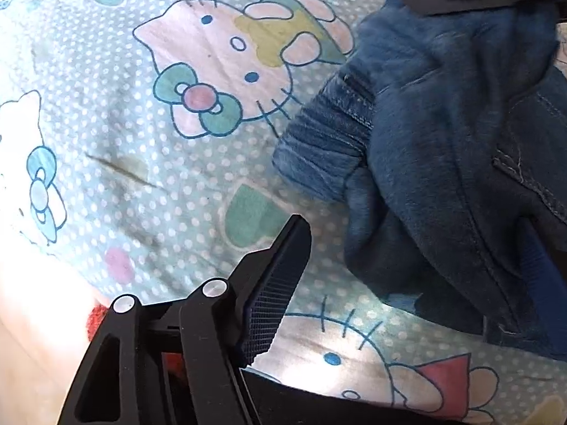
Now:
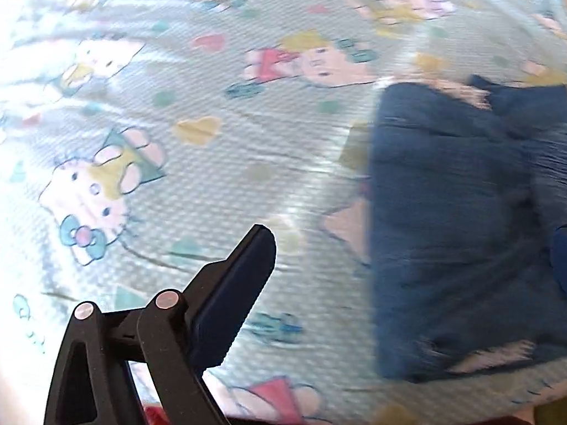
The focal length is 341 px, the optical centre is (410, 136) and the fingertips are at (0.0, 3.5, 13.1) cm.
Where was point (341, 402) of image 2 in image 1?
[515, 392]
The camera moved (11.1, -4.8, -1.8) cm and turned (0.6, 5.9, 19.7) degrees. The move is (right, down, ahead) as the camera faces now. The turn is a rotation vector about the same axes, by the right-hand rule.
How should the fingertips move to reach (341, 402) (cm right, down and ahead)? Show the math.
Same point in image 1: (515, 392)
Lens distortion: too large to triangulate
Estimated depth ≈ 14.3 cm
Right of the camera ≈ -3.8 cm
Down from the camera ≈ 14.7 cm
Offset = (right, down, depth) - fingertips = (-3.8, 14.7, 14.3) - (0.0, 3.5, 13.1) = (-3.8, 11.2, 1.2) cm
Between the fingers? no
